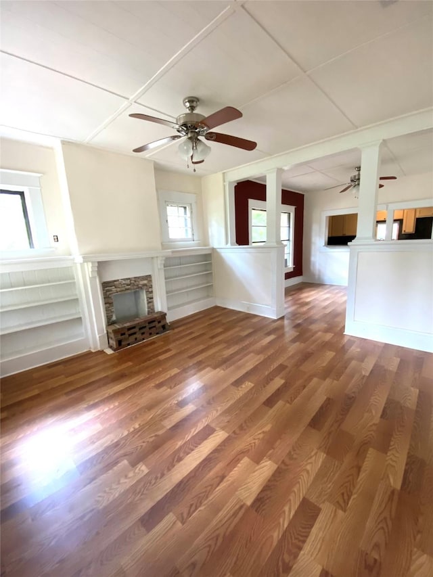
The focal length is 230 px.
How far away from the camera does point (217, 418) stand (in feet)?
6.33

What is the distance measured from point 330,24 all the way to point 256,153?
2.19 metres

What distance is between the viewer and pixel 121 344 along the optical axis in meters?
3.32

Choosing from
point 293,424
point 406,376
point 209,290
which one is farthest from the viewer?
point 209,290

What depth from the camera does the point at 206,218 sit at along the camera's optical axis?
4871 millimetres

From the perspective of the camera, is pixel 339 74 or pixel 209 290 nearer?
pixel 339 74

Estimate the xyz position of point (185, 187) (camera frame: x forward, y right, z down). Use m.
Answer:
(4.55, -0.60, -1.95)

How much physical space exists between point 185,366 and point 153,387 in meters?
0.46

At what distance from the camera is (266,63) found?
5.69 feet

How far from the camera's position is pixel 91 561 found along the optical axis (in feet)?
3.59

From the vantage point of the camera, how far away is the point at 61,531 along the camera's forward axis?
1224mm

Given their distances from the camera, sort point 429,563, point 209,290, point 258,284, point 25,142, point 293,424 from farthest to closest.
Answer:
point 209,290, point 258,284, point 25,142, point 293,424, point 429,563

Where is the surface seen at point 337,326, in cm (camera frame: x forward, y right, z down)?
(369, 191, 59)

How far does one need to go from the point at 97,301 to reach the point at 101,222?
109 centimetres

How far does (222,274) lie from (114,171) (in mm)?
2616

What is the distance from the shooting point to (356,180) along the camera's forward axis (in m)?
4.41

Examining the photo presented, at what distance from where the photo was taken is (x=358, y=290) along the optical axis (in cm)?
322

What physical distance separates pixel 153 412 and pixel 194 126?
2.55 metres

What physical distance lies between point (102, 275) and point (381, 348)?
12.6ft

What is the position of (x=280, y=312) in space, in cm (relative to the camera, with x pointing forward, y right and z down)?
(423, 115, 44)

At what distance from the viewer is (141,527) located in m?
1.22

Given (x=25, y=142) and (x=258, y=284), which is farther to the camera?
(x=258, y=284)

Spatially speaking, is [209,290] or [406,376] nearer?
[406,376]
